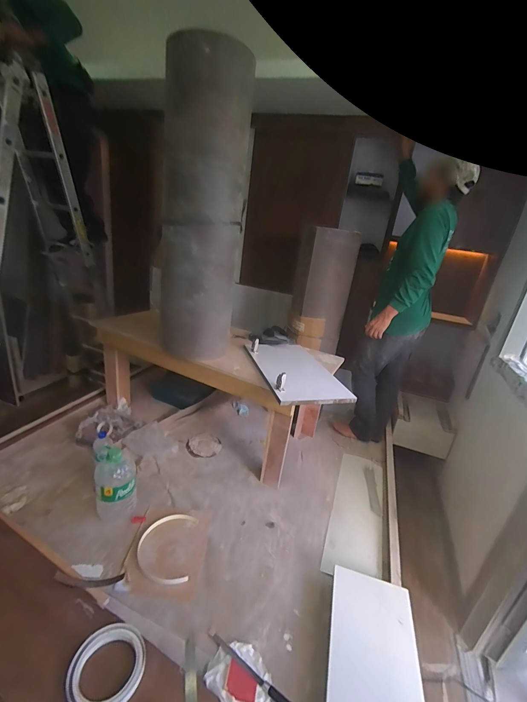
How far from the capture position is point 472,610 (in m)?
1.288

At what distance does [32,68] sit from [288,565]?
2.413 meters

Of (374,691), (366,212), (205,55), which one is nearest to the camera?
(374,691)

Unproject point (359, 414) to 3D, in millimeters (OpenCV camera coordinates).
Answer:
(608, 400, 1962)

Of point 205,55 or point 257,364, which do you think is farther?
point 257,364

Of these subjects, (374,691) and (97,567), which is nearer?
(374,691)

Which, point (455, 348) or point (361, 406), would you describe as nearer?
point (361, 406)

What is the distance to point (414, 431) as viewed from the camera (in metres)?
2.098

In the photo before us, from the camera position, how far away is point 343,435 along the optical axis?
6.506 feet

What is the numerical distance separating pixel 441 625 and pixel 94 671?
1.395 meters

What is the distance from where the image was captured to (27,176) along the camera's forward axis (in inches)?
58.61

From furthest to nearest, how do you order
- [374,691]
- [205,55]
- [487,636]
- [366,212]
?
[366,212] > [487,636] > [205,55] > [374,691]

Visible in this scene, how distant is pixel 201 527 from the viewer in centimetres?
125.7

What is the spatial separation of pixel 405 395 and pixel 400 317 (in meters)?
0.723

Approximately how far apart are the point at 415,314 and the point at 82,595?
70.89 inches

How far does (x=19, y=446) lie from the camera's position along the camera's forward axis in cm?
158.8

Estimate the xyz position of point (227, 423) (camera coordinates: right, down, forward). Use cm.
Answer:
(-21.5, 43.6, 187.3)

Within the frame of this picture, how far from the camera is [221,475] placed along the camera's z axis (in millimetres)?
1537

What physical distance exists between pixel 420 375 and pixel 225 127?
6.693ft

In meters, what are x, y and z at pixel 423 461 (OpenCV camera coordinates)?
(1.065, 0.735, 2.069)

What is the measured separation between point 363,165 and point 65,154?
179.5cm

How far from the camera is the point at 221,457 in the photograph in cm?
166.7

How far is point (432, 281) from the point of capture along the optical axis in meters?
1.507
